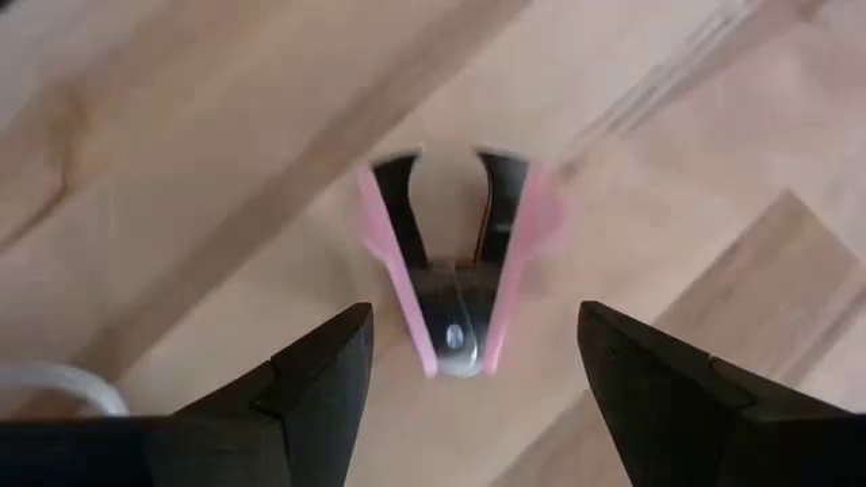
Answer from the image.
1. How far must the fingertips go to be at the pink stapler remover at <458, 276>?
approx 1.4 cm
